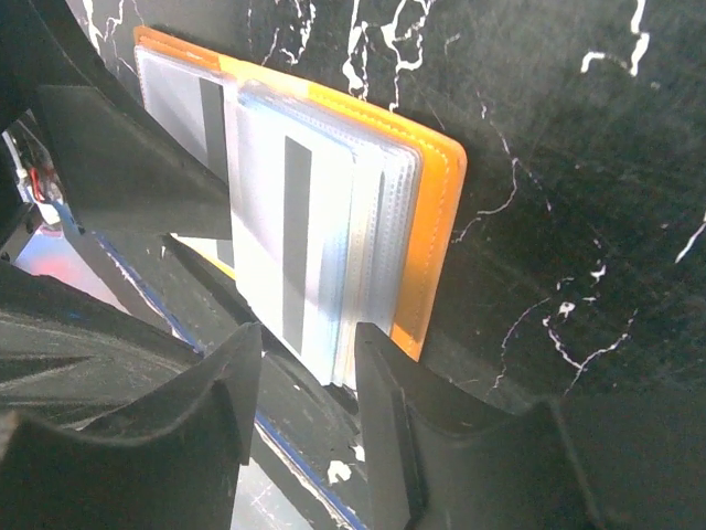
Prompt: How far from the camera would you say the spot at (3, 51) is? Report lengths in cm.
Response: That's 14.3 cm.

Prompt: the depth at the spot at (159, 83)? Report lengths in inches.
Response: The depth is 7.3 in.

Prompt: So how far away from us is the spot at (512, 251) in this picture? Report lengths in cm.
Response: I'd say 12.8 cm.

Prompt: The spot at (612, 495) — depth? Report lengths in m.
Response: Depth: 0.032 m.

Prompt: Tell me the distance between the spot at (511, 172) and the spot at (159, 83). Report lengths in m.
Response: Around 0.143 m, point to point.

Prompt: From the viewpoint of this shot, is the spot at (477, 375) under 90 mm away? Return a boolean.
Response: False

